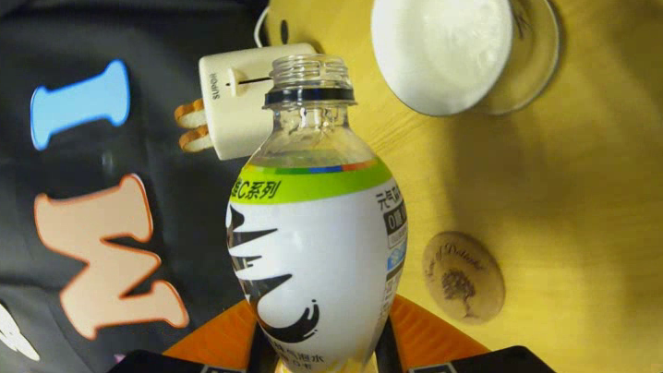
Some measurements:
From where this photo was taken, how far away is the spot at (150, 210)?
Roughly 58.9 centimeters from the viewpoint.
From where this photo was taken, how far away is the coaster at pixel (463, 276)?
Roughly 26.8 centimeters from the viewpoint.
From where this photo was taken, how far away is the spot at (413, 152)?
Roughly 29.4 centimeters from the viewpoint.
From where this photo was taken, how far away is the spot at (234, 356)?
Roughly 7.9 centimeters from the viewpoint.
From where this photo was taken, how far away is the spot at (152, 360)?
Roughly 6.3 centimeters from the viewpoint.
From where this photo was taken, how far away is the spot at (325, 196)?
Roughly 8.0 centimeters from the viewpoint.
